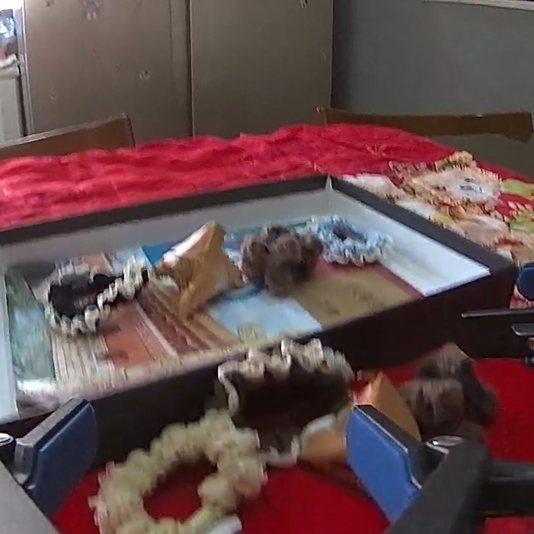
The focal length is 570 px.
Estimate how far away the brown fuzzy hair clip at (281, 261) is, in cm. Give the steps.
True span ~ 5.2 cm
Edges: (240, 250), (314, 270)
Apparent span = sqrt((314 - 240)**2 + (270 - 250)**2) = 77 px
Depth = focal length * true span / apparent span = 570 * 5.2 / 77 = 38.5 cm
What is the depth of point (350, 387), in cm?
27.1
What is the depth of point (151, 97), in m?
1.494
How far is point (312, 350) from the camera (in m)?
0.252
